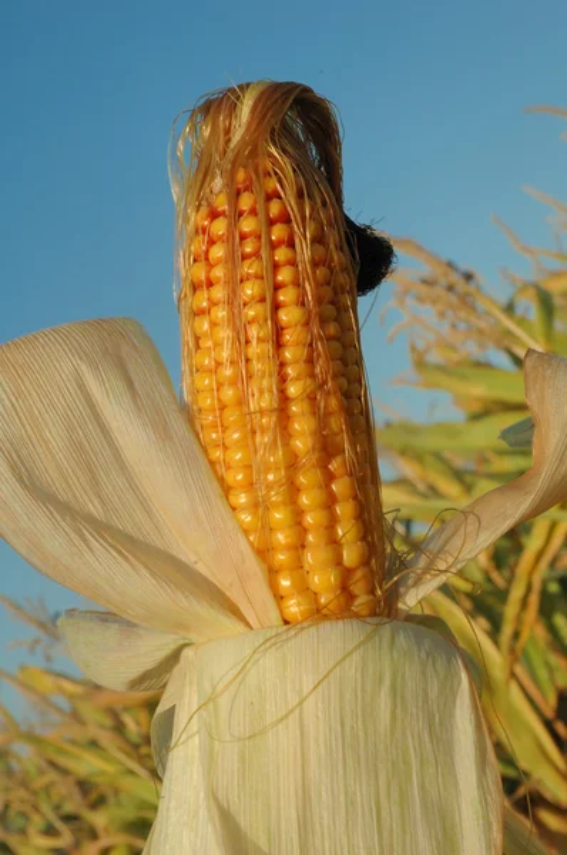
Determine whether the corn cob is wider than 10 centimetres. no
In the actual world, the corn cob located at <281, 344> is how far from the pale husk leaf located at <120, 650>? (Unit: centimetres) 10.2
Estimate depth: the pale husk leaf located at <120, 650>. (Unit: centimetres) 43.5
